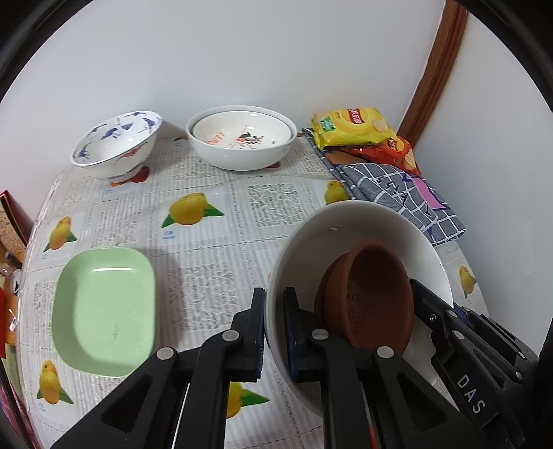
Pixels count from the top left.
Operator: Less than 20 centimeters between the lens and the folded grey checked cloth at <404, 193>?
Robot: no
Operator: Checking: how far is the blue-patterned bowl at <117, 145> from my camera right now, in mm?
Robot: about 316 millimeters
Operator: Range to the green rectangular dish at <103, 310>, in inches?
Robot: about 7.0 inches
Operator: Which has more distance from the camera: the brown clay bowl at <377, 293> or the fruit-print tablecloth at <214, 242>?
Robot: the fruit-print tablecloth
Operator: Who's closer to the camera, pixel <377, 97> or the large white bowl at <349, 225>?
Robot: the large white bowl at <349, 225>
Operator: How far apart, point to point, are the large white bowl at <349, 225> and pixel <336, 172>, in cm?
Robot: about 29.7 centimeters
